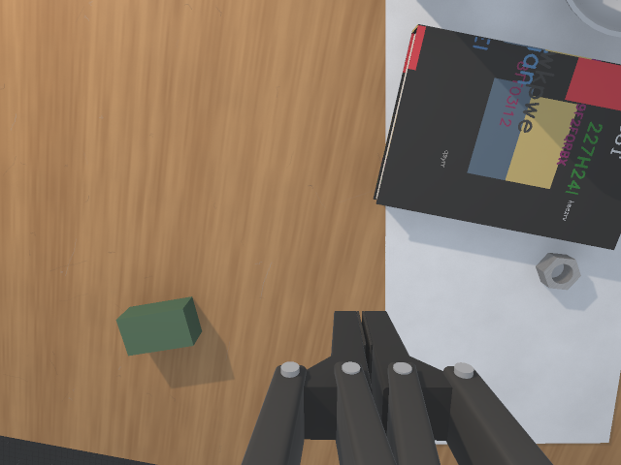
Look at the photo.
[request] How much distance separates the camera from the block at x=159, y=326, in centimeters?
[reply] 34.3 centimeters
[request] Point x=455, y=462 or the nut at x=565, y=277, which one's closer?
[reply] the nut at x=565, y=277
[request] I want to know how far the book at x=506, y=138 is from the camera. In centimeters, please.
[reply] 29.5 centimeters
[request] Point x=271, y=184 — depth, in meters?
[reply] 0.334 meters
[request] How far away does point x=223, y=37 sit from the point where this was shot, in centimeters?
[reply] 30.7 centimeters
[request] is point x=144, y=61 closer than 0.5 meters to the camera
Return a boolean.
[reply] true
